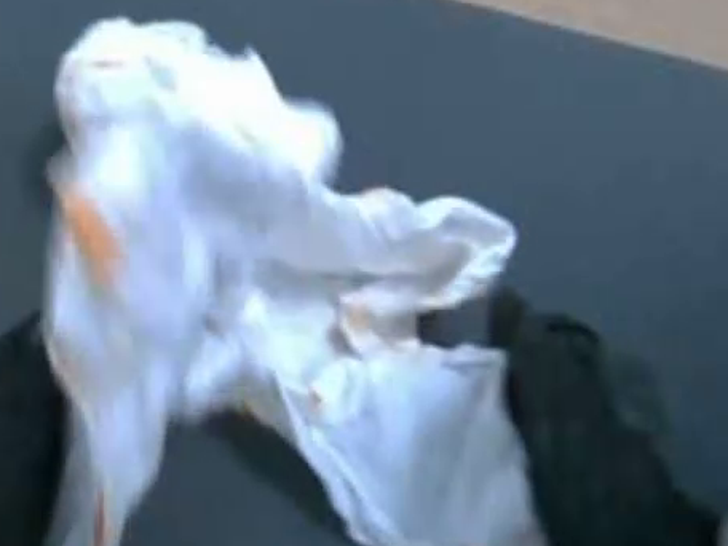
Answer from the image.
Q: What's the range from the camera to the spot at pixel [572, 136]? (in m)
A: 0.18
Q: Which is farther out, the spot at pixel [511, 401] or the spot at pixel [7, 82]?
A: spot at pixel [7, 82]
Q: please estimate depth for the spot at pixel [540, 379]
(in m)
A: 0.11
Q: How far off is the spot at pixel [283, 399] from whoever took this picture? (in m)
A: 0.11
